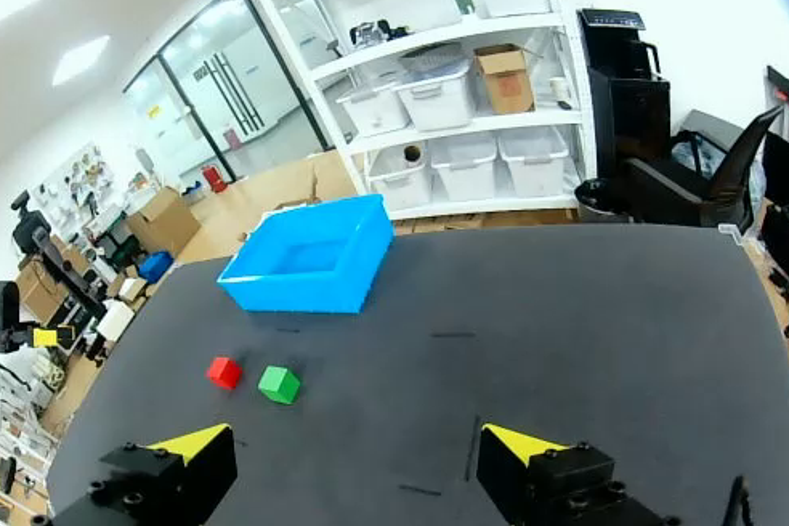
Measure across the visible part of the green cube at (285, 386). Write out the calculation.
Real size ≈ 4.3 cm
Edge pixels: (263, 376), (298, 393)
Apparent size = √((298 - 263)² + (393 - 376)²) = 39 px
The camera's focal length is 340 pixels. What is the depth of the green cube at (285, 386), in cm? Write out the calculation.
Depth = focal length × real size / apparent size = 340 × 4.3 / 39 = 37.5 cm
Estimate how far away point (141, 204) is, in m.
3.098
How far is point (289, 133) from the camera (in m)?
3.335
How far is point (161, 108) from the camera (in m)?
3.250
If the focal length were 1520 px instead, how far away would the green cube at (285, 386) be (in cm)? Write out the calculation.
Depth = focal length × real size / apparent size = 1520 × 4.3 / 39 = 167.6 cm
